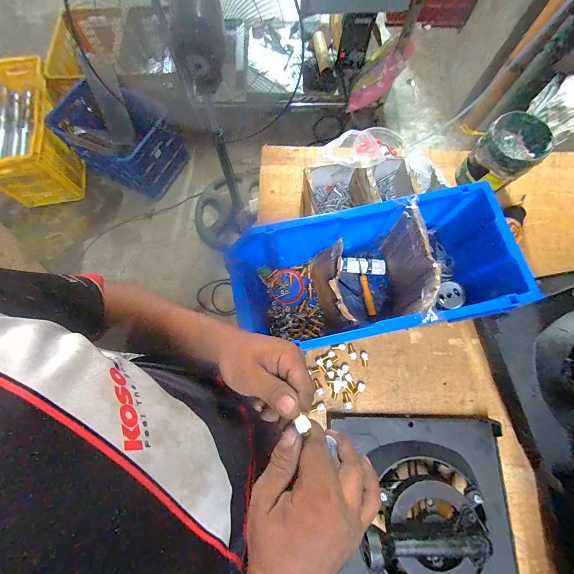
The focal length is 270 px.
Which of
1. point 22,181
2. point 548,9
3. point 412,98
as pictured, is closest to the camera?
point 548,9

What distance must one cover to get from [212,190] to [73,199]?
29.18 inches

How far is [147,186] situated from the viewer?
5.102 ft

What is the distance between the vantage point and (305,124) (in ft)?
5.439

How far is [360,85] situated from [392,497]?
166.1 centimetres

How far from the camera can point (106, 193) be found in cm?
150.7

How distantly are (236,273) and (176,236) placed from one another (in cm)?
115.4

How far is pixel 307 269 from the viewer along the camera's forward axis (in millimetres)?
558

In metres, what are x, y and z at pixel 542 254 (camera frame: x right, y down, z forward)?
(0.560, -0.070, 0.592)

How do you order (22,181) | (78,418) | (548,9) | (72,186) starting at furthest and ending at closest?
1. (72,186)
2. (22,181)
3. (548,9)
4. (78,418)

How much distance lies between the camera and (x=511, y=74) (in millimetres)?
1177

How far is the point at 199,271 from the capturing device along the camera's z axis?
4.969ft

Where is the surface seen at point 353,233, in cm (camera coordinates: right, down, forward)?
(12.2, -9.7, 49.2)

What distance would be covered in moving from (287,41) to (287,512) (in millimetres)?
2011

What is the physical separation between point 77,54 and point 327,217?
1.875 m

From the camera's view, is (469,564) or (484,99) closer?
(469,564)

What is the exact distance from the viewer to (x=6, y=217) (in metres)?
1.583

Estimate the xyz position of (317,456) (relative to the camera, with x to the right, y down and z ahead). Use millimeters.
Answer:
(25, 137, 219)

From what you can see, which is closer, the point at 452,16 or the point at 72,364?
the point at 72,364

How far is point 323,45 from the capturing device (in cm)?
146.0

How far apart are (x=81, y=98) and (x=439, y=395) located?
6.374ft

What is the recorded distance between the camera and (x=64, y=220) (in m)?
1.494

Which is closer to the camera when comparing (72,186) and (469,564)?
(469,564)
